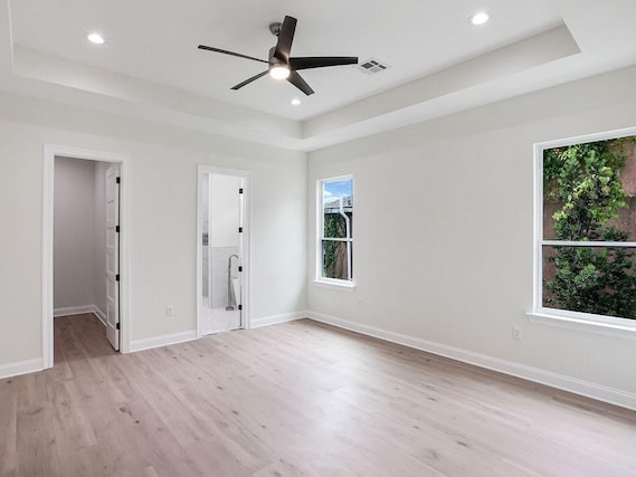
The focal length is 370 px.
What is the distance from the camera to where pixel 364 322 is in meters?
5.19

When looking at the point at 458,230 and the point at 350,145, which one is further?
the point at 350,145

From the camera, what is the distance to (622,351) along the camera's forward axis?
10.0ft

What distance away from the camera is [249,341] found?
15.8 ft

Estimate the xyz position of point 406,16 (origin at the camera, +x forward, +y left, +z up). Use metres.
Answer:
(2.76, -0.66, 1.67)

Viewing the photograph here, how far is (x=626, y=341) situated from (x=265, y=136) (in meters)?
4.48

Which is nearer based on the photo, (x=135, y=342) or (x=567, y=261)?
(x=567, y=261)

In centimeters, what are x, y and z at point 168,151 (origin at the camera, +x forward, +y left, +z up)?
(462, 189, 110)

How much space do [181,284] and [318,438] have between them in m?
2.92

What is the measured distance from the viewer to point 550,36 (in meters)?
2.94

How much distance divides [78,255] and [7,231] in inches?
122

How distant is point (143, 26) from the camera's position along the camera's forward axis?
285 cm

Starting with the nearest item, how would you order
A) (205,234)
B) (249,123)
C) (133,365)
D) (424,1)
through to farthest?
(424,1) < (133,365) < (249,123) < (205,234)

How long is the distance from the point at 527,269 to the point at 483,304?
1.91 feet

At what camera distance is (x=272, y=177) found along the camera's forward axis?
5684mm

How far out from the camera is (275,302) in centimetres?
576

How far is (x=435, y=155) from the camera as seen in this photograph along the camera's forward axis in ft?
14.2

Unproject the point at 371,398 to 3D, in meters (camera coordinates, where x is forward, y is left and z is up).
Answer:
(3.19, -0.46, -1.38)

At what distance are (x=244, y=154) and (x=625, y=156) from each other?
431 centimetres

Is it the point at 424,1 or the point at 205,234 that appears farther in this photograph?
the point at 205,234

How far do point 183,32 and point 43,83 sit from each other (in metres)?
1.50

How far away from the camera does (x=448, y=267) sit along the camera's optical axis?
4.23m

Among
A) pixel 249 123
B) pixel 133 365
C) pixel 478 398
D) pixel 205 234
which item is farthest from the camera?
pixel 205 234
